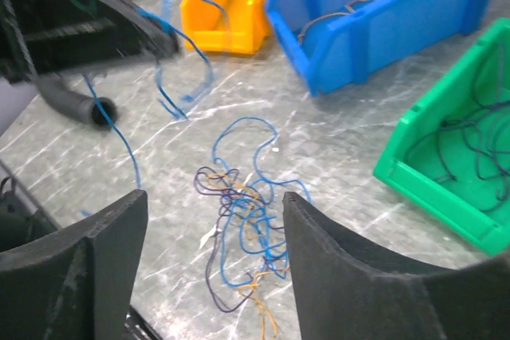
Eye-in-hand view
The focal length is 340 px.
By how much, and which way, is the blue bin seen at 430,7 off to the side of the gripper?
I need to move sideways to line up with the blue bin seen at 430,7, and the move is 8.7 inches right.
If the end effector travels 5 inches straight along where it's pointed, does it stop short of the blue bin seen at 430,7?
Yep.
